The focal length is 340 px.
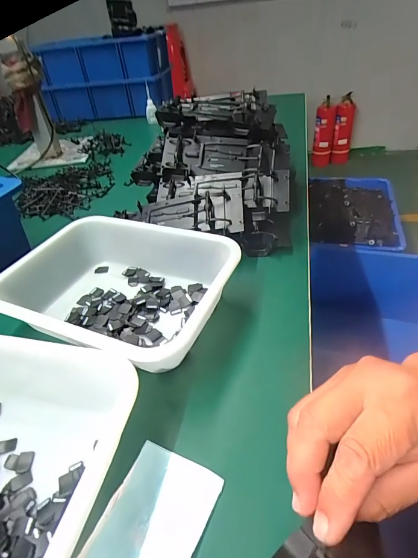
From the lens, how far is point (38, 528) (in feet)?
0.77

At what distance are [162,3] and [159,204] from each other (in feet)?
7.93

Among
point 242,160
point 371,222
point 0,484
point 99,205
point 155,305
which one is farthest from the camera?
point 371,222

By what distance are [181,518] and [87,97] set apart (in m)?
1.20

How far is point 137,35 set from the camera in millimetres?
980

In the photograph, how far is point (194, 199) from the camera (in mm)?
473

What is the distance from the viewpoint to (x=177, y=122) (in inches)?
22.22

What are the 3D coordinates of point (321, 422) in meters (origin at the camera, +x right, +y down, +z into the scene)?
(0.059, 0.075, 0.175)

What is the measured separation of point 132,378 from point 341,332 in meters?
1.09

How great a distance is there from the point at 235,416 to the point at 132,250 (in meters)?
0.26

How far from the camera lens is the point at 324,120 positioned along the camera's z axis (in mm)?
2407

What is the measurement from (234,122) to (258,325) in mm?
346

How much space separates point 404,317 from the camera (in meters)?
1.16

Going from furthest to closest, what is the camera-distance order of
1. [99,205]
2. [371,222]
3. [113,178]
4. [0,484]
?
[371,222] → [113,178] → [99,205] → [0,484]

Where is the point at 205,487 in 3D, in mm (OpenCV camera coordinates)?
(-2, 153, 247)

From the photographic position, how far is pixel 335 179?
5.132 ft

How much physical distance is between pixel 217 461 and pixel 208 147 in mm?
437

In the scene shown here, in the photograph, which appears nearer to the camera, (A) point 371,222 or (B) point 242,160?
(B) point 242,160

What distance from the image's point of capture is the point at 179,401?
0.31 metres

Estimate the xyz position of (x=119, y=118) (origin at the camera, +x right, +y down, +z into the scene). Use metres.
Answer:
(-0.297, -0.533, 1.114)

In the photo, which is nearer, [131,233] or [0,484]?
[0,484]

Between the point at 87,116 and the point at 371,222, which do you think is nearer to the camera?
the point at 87,116

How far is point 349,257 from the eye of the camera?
3.868 ft
